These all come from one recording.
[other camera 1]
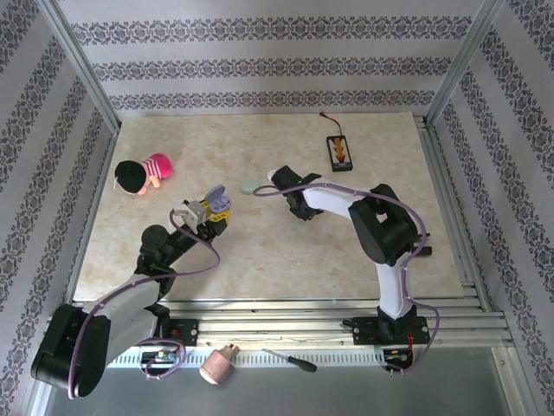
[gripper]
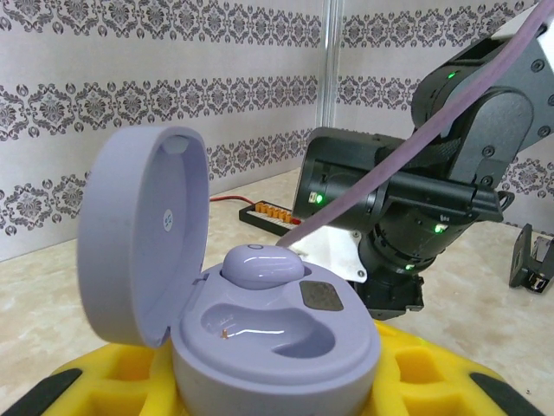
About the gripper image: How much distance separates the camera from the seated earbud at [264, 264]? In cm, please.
8.2
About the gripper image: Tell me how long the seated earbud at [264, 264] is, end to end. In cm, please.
2.0
